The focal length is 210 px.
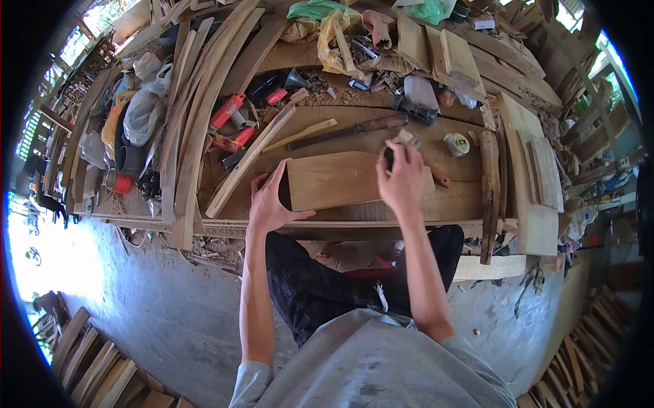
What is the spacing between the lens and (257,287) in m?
0.370

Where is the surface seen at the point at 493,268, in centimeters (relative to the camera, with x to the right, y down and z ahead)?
(106.8, 40.7, 105.0)

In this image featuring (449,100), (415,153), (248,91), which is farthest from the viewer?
(449,100)

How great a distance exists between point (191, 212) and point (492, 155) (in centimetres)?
80.9

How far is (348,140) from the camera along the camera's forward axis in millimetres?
493

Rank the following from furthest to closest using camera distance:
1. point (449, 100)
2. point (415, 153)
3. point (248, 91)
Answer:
point (449, 100) → point (248, 91) → point (415, 153)

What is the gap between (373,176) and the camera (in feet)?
1.471

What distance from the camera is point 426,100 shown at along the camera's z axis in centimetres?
50.4

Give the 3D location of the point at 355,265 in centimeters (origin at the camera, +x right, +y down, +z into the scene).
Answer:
(11.3, 29.6, 104.1)

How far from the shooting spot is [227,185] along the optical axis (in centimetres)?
43.7

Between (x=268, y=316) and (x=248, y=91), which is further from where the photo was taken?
(x=248, y=91)

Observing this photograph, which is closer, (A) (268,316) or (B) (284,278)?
(A) (268,316)

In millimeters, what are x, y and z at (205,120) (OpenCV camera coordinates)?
(-317, -215, 419)

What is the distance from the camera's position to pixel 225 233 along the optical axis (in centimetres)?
81.1

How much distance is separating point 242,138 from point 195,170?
141 millimetres

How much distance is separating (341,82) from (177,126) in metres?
0.468

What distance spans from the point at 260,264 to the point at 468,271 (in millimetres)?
1197

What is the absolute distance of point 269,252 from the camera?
1.851 ft

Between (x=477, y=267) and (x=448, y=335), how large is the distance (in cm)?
102.4

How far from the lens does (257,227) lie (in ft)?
1.337

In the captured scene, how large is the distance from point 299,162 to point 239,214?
0.617 feet

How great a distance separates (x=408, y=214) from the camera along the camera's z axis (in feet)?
1.237

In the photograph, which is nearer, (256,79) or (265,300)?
(265,300)
